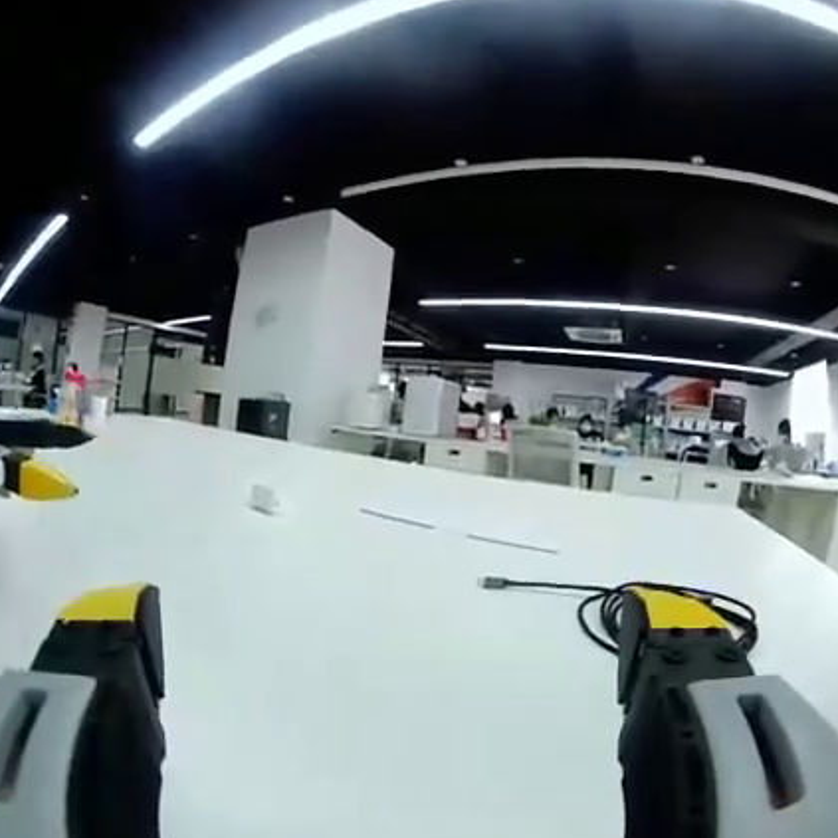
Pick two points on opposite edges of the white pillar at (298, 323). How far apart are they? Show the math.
Actual size ~ 149.4 cm
Edges: (231, 313), (382, 336)
Size in the image = sqrt((382 - 231)**2 + (336 - 313)**2) = 153 px
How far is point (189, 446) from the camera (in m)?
1.083
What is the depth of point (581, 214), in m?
3.025
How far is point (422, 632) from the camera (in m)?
0.277
